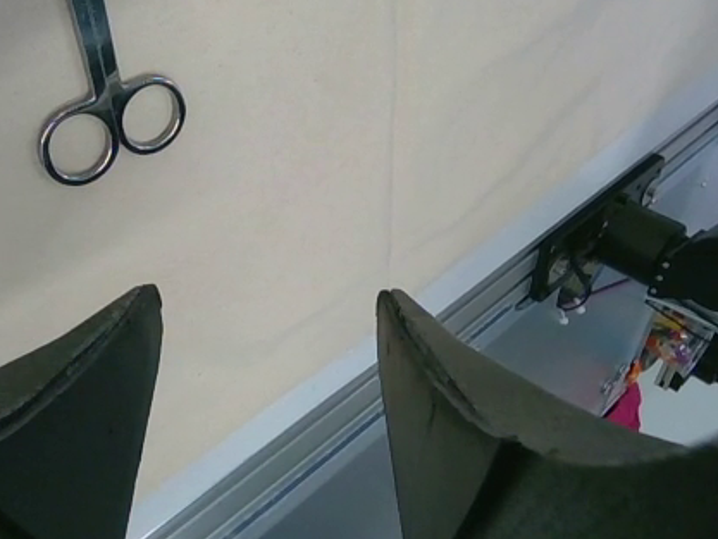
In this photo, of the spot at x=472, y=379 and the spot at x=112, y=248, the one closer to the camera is the spot at x=472, y=379.
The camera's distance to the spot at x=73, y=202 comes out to 21.7 cm.
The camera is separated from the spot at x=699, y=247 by 55.7 cm.
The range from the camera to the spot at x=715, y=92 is 70.1 cm.
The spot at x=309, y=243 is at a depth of 32.5 cm.
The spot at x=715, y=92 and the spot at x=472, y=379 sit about 72.3 cm from each other.
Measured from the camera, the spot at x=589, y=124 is 50.4 cm away.
